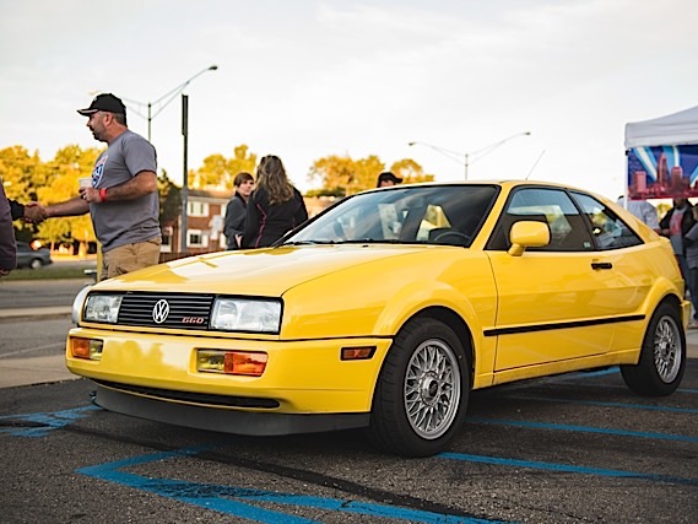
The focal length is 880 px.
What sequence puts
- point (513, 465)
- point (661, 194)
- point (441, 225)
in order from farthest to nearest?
1. point (661, 194)
2. point (441, 225)
3. point (513, 465)

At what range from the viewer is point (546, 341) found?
16.8ft

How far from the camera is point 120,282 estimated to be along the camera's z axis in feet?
15.2

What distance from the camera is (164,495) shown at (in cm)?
362

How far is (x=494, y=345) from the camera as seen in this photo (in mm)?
4764

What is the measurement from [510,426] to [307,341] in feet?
5.79

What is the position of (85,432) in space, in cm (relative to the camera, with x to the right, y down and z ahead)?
(-145, 94, 489)

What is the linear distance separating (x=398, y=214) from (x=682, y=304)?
8.16 feet

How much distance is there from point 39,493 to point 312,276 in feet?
4.87

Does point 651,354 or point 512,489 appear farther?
point 651,354

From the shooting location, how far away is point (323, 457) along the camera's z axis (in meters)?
4.27

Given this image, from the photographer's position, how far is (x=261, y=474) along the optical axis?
3957mm

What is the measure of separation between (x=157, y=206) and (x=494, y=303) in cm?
285

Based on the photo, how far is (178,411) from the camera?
4.14m

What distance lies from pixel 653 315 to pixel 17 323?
961 cm

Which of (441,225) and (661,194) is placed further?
(661,194)

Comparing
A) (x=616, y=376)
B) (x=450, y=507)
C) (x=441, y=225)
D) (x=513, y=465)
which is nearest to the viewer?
(x=450, y=507)

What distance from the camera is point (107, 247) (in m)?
6.05

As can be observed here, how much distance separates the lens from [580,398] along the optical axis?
6191 millimetres

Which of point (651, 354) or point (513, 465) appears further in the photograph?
point (651, 354)

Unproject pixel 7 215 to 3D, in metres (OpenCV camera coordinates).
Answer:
(-2.18, -0.30, 5.69)

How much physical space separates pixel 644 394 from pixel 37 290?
21.8 meters

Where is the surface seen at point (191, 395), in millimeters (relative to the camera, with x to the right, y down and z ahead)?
(-712, 607, 4025)
